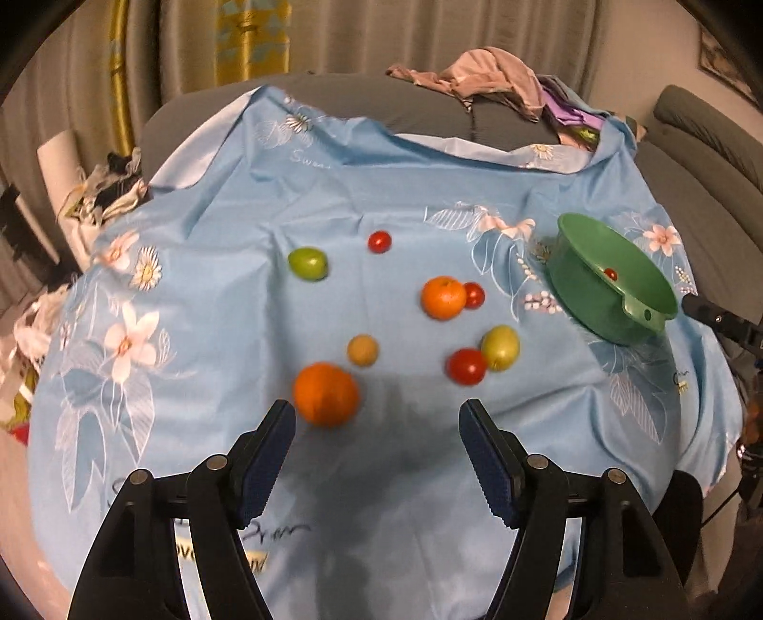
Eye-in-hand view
Prompt: Numbering the items starting from the image's right edge, which gets number 1, the tan fruit located at (363, 349) or the yellow-green fruit located at (500, 347)?
Response: The yellow-green fruit

Prompt: When the green fruit located at (308, 262) is pulled away from the yellow-green fruit located at (500, 347), which side of the green fruit located at (308, 262) goes first, left or right?
Response: Left

Prompt: Which vertical edge of the frame is the closest one to the green bowl located at (580, 286), right or left?
Response: Right

Prompt: To slide the green bowl located at (580, 286) away from the centre of the photo, which side of it should I push, right or left?
Response: Left

Prompt: If this photo were rotated 90 degrees counterclockwise, would the green fruit located at (308, 262) be below or above the red tomato located at (475, 294)?
Response: Below

